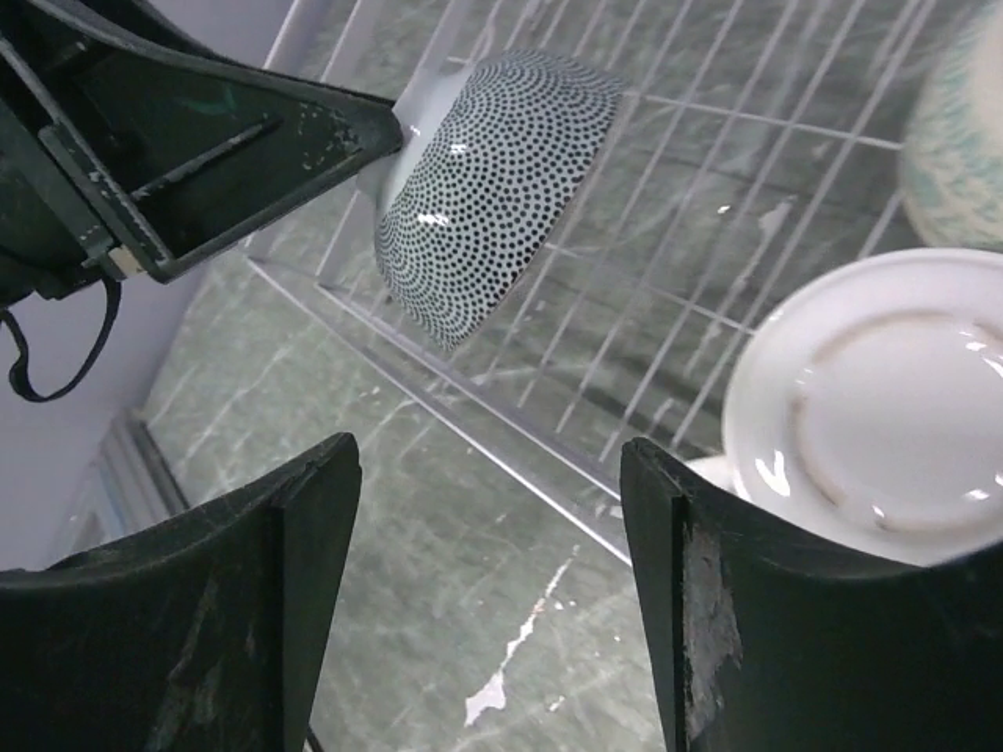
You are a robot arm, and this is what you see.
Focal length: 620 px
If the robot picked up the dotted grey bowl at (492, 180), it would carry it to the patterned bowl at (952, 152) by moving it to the right in the frame.
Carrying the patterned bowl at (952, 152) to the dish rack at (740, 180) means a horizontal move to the left in the frame.
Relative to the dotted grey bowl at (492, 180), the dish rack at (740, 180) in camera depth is farther.
